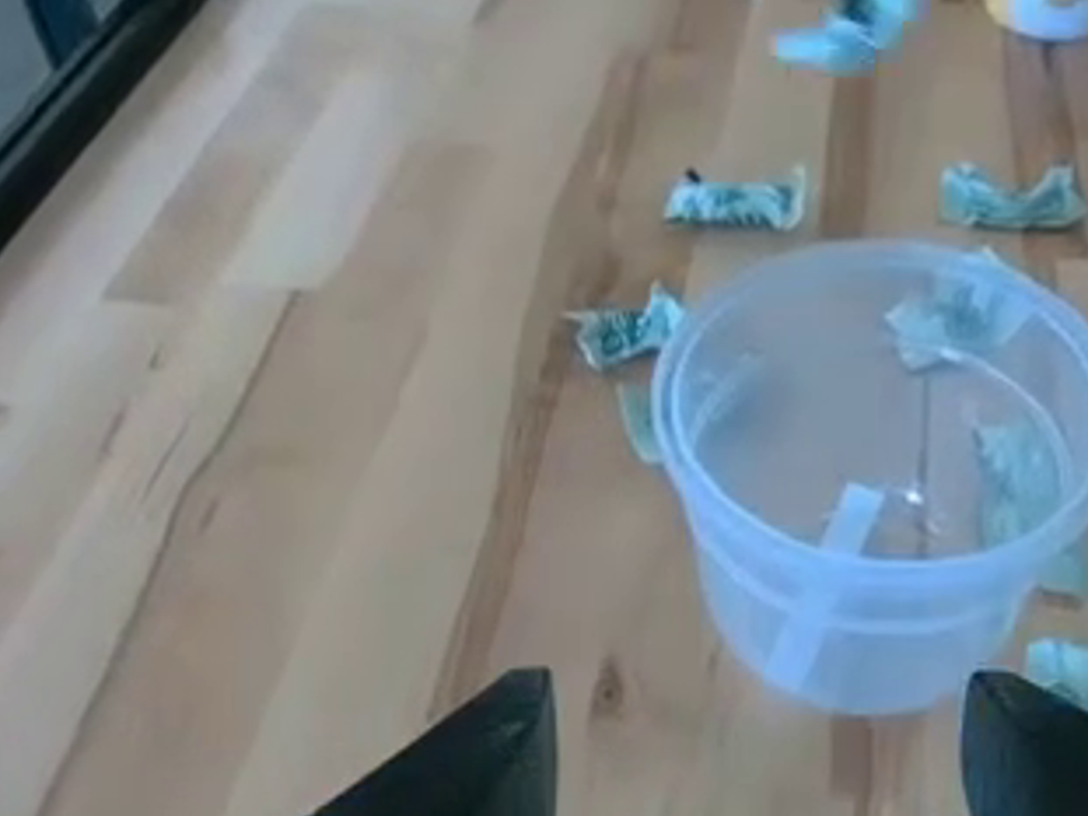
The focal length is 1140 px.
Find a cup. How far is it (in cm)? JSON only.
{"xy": [893, 481], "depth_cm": 34.4}
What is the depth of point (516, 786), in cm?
8.5
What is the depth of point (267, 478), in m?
0.361
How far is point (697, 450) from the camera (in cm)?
27.5
